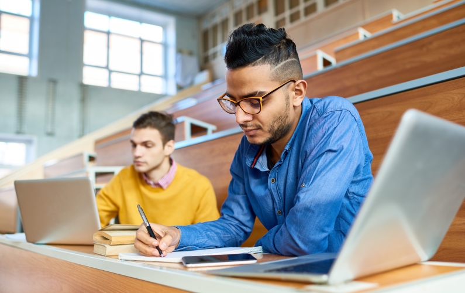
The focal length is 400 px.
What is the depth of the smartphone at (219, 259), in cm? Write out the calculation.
Edges: (182, 262), (256, 258)
True size parallel to the image plane ≈ 11.6 cm
Size in the image = √((256 − 182)² + (262 − 258)²) = 74 px
Distance from the camera = focal length × true size ÷ size in the image = 400 × 11.6 ÷ 74 = 62.7 cm
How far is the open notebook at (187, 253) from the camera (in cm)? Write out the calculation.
Edges: (119, 259), (263, 250)
True size parallel to the image plane ≈ 27.4 cm
Size in the image = √((263 − 119)² + (259 − 250)²) = 144 px
Distance from the camera = focal length × true size ÷ size in the image = 400 × 27.4 ÷ 144 = 76.1 cm
